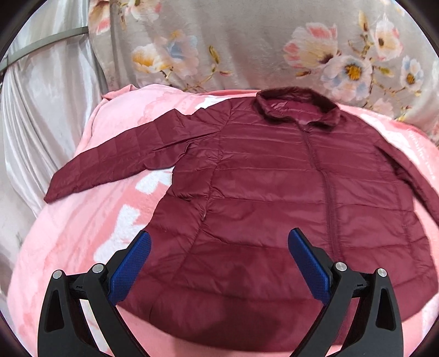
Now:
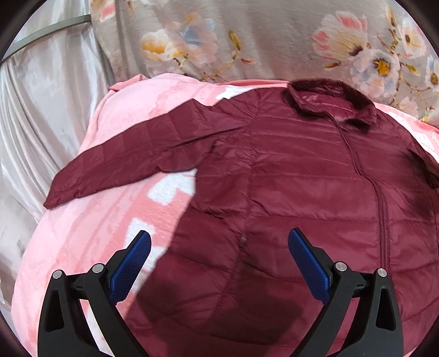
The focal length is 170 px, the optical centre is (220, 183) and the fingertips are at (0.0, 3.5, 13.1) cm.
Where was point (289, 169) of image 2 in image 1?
[247, 164]
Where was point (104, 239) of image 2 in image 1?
[99, 222]
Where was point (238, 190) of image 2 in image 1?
[203, 180]
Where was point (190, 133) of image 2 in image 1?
[171, 138]
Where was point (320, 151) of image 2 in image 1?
[278, 150]
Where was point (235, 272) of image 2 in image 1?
[197, 238]
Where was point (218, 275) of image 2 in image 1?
[184, 240]
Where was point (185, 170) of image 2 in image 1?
[166, 168]
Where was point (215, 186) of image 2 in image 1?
[187, 178]
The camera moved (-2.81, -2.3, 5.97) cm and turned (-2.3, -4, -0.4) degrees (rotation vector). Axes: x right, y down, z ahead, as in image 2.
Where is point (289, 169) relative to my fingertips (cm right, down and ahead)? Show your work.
Same point in image 1: (247, 164)
Lens distortion: too large to triangulate
Estimated depth ~ 20.6 cm
Right of the camera ~ 8.9 cm
Down from the camera ~ -1.8 cm
From the fingertips = (right, down, depth) - fingertips = (8.9, -1.8, 20.6) - (0.0, 3.5, 13.1) = (8.9, -5.3, 7.5) cm
Would the fingertips close on that exact spot? no
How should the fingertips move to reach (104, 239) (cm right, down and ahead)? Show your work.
Same point in image 1: (99, 222)
Lens distortion: too large to triangulate
Estimated depth ~ 19.1 cm
Right of the camera ~ -16.4 cm
Down from the camera ~ 7.9 cm
From the fingertips = (right, down, depth) - fingertips = (-16.4, 7.9, 19.1) - (0.0, 3.5, 13.1) = (-16.4, 4.4, 6.0) cm
Would the fingertips close on that exact spot? no
